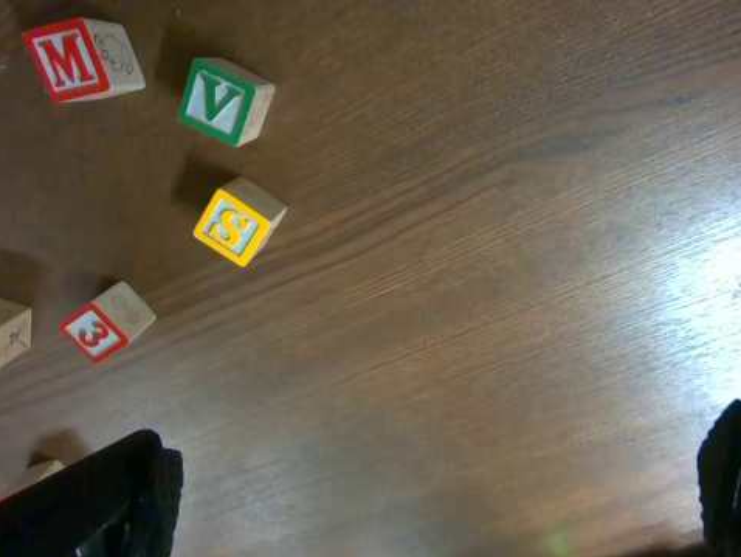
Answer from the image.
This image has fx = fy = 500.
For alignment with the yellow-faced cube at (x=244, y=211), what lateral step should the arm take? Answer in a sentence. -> The sideways correction needed to align the end effector with the yellow-faced cube at (x=244, y=211) is 8.5 centimeters to the left.
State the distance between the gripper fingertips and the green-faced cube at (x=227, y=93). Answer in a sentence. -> From the end effector fingertips to the green-faced cube at (x=227, y=93) it is 19.5 centimeters.
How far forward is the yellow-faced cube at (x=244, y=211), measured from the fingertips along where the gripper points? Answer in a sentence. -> In the pointing direction, the distance still to close between the jaws and the yellow-faced cube at (x=244, y=211) is 16.6 centimeters.
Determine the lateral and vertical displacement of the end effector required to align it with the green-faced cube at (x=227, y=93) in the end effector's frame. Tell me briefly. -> It's 8.5 centimeters to the left and 5.3 centimeters up.
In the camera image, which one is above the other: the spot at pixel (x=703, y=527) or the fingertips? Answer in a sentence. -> In the camera image, the fingertips are above the spot at pixel (x=703, y=527).
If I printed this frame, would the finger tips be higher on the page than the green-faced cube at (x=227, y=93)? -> No.
